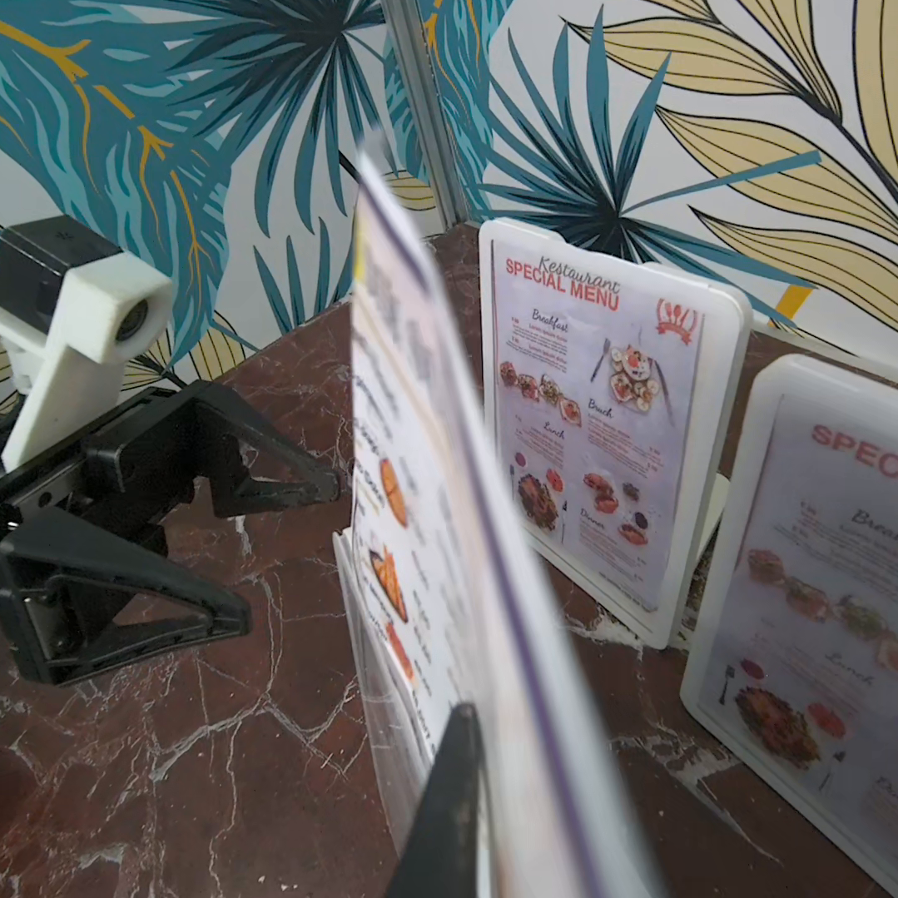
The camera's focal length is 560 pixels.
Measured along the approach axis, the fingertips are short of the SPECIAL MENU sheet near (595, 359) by 23 cm.
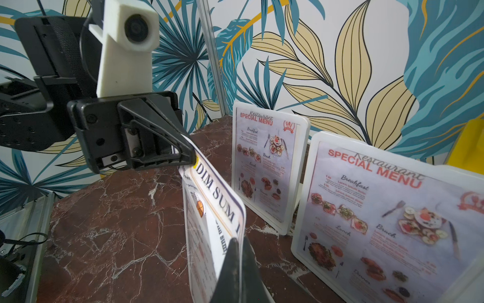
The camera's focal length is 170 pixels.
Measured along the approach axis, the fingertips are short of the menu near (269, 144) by 22 cm.
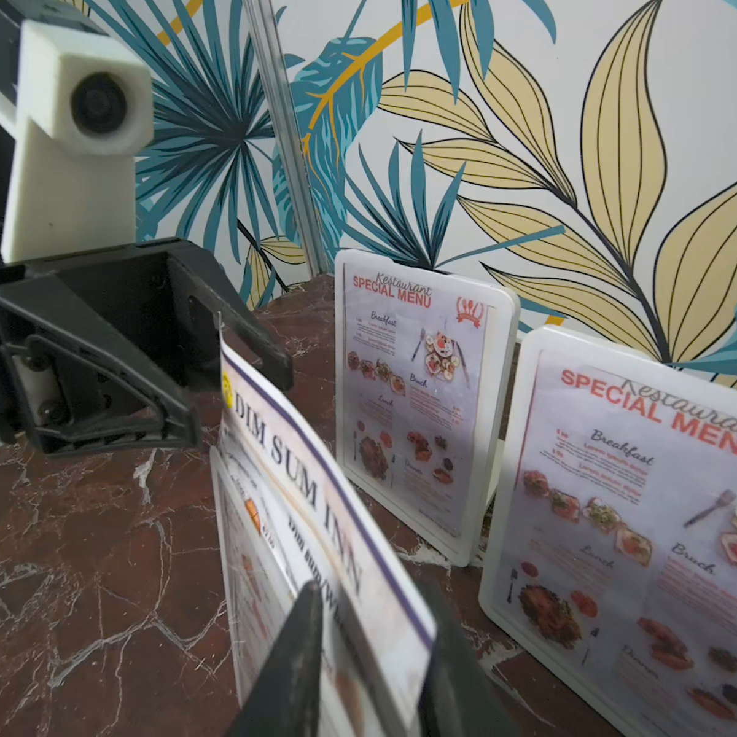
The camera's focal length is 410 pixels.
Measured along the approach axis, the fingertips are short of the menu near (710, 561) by 7 cm.
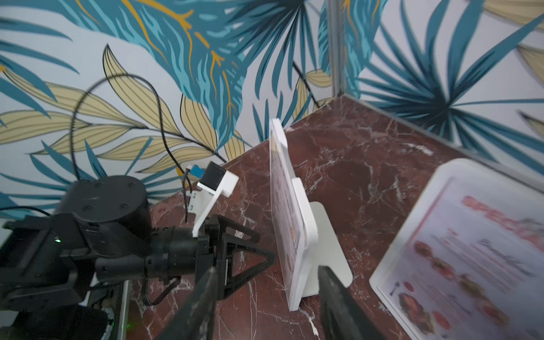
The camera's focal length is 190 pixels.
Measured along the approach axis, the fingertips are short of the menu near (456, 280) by 5 cm.
